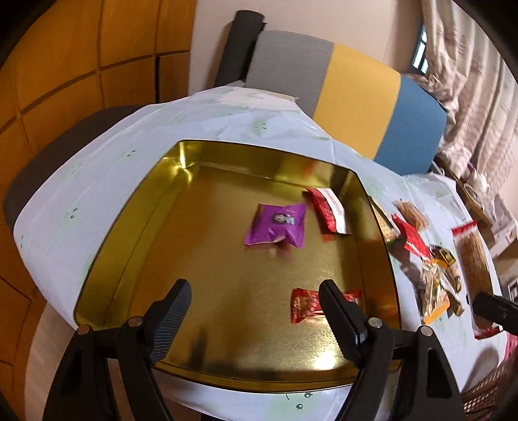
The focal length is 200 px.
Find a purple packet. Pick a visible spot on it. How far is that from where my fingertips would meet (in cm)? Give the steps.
Where the fingertips would meet: at (254, 277), depth: about 13.1 cm
Purple packet: at (277, 225), depth: about 21.0 cm
Ahead = object depth - fingertip depth = 21.0 - 13.1 = 7.9 cm
Right of the fingertips: about 2.4 cm
Down from the fingertips: about -3.5 cm
Total distance = sqrt(ahead^2 + right^2 + down^2) = sqrt(7.9^2 + 2.4^2 + (-3.5)^2) = 9.0 cm
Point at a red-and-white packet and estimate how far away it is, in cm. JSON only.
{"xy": [329, 210], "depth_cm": 25.6}
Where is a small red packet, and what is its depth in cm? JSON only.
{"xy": [306, 304], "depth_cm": 18.6}
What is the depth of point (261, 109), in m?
0.509
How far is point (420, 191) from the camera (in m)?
0.429
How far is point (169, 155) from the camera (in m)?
0.253
